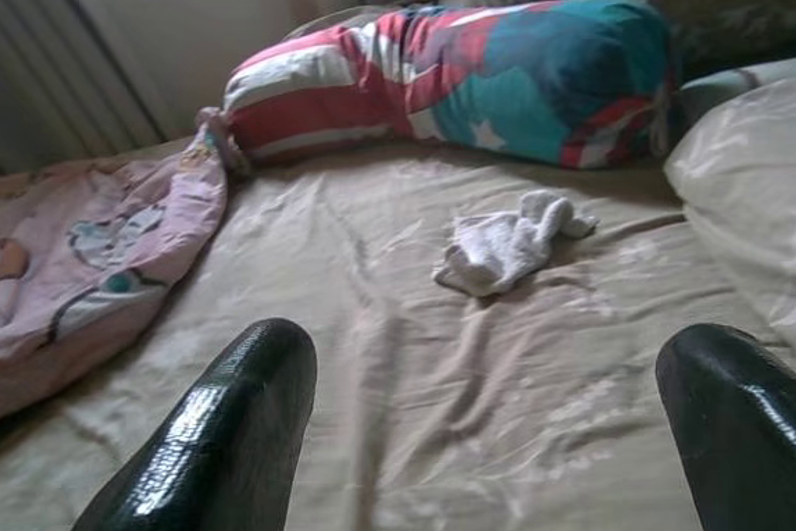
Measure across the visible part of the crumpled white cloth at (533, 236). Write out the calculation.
Physical size ≈ 19.2 cm
Endpoints: (434, 271), (589, 217)
Apparent size = sqrt((589 - 434)^2 + (271 - 217)^2) = 164 px
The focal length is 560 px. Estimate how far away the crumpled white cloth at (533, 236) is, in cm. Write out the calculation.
Distance from the camera = focal length * physical size / apparent size = 560 * 19.2 / 164 = 65.6 cm
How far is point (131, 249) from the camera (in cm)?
89.8
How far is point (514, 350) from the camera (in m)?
0.527
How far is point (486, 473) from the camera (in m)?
0.424
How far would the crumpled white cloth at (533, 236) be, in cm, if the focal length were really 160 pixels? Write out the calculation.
Distance from the camera = focal length * physical size / apparent size = 160 * 19.2 / 164 = 18.7 cm
